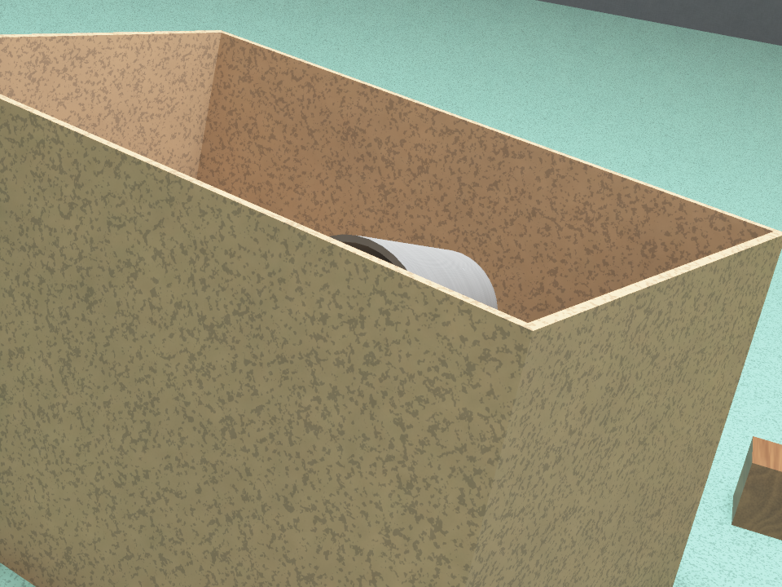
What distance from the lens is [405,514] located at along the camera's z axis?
533 millimetres

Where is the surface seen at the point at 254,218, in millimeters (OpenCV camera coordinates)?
(-53, -30, 551)

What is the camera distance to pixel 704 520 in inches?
34.78

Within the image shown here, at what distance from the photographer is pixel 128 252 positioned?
1.949ft

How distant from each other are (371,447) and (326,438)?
21 millimetres

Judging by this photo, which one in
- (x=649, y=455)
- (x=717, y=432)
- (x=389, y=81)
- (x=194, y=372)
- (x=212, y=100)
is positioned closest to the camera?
(x=194, y=372)

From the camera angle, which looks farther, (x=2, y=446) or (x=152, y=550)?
(x=2, y=446)

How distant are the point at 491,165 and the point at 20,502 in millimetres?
310

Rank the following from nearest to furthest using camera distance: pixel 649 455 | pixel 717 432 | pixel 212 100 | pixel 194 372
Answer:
1. pixel 194 372
2. pixel 649 455
3. pixel 717 432
4. pixel 212 100

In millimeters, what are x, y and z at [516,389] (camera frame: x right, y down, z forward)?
(44, 34, 496)

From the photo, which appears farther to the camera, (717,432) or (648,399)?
(717,432)

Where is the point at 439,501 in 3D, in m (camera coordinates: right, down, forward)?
(0.018, 0.077, 0.523)

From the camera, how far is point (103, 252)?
60.2cm

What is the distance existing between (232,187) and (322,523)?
378mm

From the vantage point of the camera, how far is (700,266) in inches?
24.01

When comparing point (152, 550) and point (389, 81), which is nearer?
point (152, 550)

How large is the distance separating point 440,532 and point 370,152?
349 millimetres

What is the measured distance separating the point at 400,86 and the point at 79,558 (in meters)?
1.384

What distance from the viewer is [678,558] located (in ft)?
2.478

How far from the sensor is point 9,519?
669 mm

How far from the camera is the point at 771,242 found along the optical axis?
2.237 feet

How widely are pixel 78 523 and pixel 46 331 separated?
0.293 feet

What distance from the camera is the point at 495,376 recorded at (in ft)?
1.640
